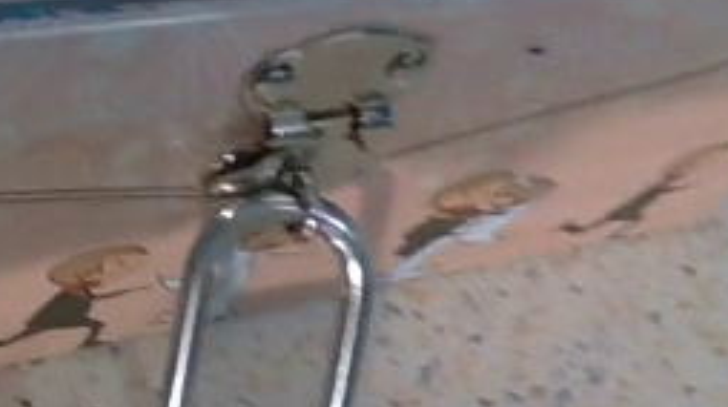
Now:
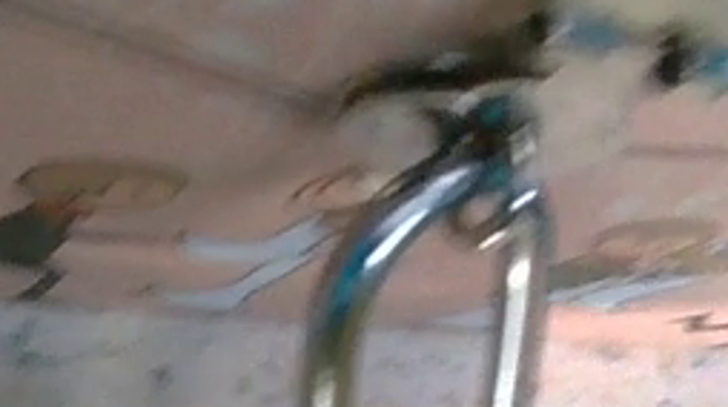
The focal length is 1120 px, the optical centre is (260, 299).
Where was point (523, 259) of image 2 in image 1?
moved
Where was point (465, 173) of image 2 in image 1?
moved
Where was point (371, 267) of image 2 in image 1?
moved
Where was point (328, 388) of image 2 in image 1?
moved
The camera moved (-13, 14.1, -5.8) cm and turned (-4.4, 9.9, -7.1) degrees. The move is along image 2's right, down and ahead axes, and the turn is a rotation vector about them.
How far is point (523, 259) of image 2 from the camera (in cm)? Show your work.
In image 1: it moved, so can't triangulate
Estimated depth ~ 8.7 cm
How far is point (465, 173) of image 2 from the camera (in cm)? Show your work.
In image 1: it moved, so can't triangulate
Estimated depth ~ 8.1 cm
